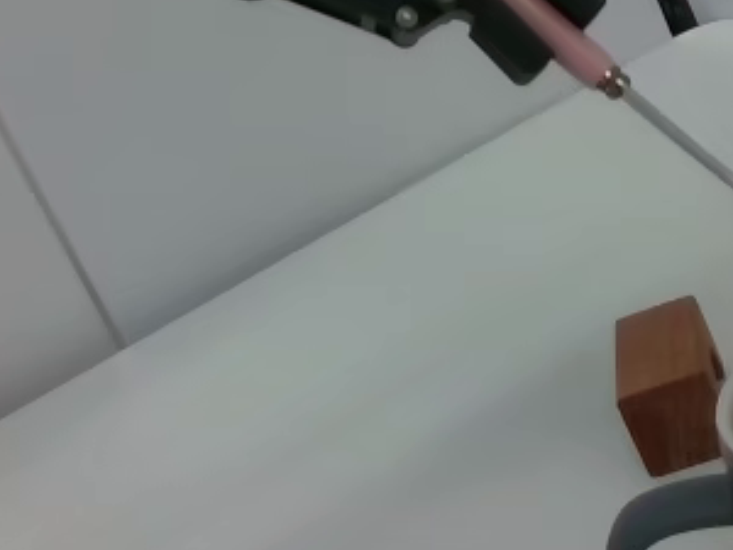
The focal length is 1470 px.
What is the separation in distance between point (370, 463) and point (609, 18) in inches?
18.77

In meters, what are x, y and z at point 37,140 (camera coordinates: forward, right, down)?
(0.856, -0.189, -0.078)

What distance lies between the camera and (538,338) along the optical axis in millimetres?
621

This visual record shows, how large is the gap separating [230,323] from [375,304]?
0.370 ft

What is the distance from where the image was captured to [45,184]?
862 mm

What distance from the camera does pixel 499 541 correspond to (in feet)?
1.606

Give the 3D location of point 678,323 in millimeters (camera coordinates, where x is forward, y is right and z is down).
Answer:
(501, 105, 16)

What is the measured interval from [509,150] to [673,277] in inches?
11.75

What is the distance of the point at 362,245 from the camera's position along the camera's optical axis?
0.854 meters

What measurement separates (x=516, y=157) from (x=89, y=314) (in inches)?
10.62

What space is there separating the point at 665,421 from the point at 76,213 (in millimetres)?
485

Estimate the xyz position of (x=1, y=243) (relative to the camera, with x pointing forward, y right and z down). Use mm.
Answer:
(860, -210, -19)

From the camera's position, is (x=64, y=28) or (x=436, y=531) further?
(x=64, y=28)

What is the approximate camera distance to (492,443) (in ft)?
1.817

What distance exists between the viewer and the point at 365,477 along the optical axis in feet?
1.890

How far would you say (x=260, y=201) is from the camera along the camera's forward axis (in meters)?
0.906

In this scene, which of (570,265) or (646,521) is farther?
(570,265)

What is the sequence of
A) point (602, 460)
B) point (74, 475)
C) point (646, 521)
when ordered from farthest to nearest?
point (74, 475)
point (602, 460)
point (646, 521)

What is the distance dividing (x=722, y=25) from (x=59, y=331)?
45.7cm

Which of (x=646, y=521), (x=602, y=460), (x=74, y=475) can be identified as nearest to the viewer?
(x=646, y=521)

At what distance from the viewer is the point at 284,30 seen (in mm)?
893

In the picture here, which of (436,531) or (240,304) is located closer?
(436,531)

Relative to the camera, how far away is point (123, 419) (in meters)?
0.763
